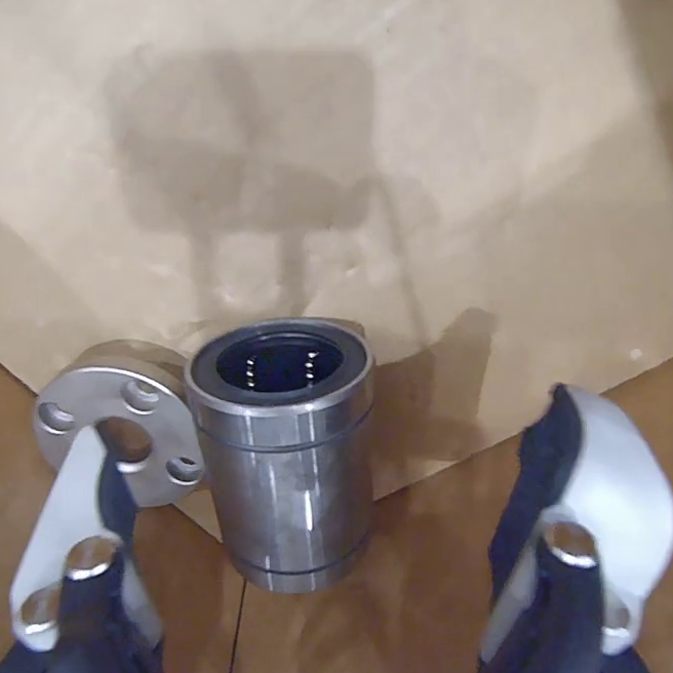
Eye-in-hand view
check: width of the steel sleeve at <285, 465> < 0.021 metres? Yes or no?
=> no
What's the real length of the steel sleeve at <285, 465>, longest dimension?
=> It's about 7.9 centimetres long.
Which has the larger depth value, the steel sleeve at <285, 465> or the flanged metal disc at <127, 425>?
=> The flanged metal disc.
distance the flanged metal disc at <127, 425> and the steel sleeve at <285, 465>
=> About 6.4 centimetres, straight-line.
